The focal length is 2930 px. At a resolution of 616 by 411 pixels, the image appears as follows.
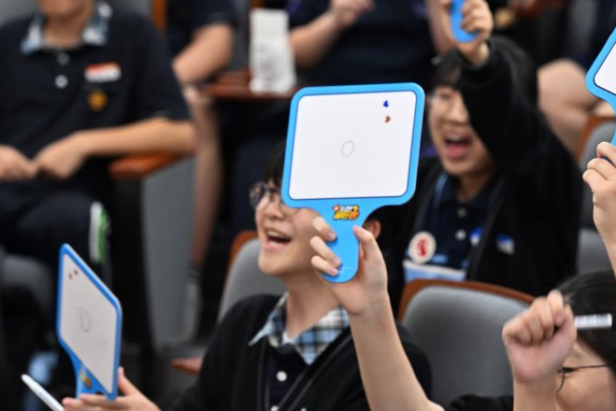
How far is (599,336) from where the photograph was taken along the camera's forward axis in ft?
11.5

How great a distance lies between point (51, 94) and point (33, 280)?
680 mm

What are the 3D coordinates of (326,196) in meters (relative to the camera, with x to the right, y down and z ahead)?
(0.02, -0.01, 3.39)

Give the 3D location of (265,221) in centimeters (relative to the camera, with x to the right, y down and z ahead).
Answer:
(-6, 2, 421)

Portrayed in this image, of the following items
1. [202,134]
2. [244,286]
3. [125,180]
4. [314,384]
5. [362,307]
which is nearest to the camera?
[362,307]

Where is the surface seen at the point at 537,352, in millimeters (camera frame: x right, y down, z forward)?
(228, 147, 2922)

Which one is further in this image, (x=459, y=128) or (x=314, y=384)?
(x=459, y=128)

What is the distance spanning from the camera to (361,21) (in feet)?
26.0

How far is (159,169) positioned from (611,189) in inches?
157

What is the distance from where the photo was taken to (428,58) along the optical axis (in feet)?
25.9

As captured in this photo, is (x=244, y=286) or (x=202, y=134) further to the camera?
(x=202, y=134)

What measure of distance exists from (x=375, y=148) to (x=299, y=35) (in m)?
4.57

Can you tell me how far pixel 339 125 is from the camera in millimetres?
3464

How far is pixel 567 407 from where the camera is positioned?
136 inches

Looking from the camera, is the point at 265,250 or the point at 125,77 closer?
the point at 265,250

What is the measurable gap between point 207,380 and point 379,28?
3.65 meters

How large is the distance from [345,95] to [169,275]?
3.59 meters

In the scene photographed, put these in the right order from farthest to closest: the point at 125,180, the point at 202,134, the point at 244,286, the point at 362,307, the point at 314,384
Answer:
the point at 202,134 → the point at 125,180 → the point at 244,286 → the point at 314,384 → the point at 362,307

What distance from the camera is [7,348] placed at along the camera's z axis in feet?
20.8

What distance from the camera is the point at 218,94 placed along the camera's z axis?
7.44 m

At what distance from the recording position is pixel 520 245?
5122mm

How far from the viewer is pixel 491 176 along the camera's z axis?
5257 millimetres

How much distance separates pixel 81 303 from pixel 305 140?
24.6 inches
